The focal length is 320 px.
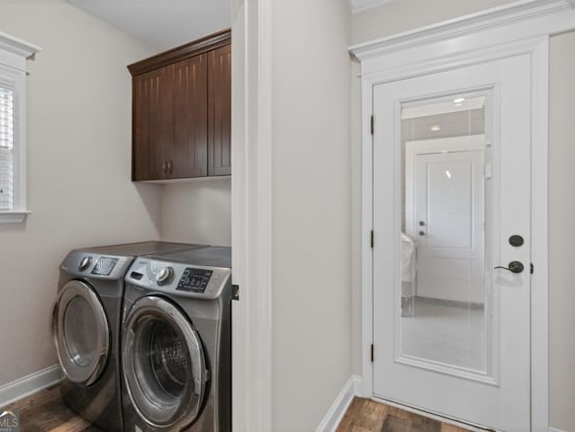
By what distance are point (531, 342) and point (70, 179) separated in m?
2.97

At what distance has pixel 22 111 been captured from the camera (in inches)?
76.1

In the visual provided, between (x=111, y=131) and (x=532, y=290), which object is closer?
(x=532, y=290)

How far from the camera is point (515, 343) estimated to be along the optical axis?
1.70 meters

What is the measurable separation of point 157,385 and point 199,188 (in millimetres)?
1506

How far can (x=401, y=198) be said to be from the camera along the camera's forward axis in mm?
1967

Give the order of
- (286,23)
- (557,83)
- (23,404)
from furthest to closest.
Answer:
(23,404), (557,83), (286,23)

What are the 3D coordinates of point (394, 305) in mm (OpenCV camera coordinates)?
(658, 549, 1986)

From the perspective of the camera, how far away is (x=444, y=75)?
1830mm

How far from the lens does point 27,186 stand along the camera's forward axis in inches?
77.7

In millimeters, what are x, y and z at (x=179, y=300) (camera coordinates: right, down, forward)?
(-482, 377, 1400)

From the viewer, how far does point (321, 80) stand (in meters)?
1.64

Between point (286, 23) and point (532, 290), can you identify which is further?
point (532, 290)

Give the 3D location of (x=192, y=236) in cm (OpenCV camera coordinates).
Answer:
(-80, 17, 265)

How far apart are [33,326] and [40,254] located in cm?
48

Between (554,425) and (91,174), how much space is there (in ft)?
10.4

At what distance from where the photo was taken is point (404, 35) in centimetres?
185

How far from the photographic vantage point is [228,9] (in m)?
2.24

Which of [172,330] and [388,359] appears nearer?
[172,330]

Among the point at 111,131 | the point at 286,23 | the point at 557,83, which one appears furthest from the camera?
the point at 111,131

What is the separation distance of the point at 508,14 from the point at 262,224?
168cm

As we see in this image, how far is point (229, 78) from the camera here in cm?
205

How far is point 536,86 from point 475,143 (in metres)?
0.36
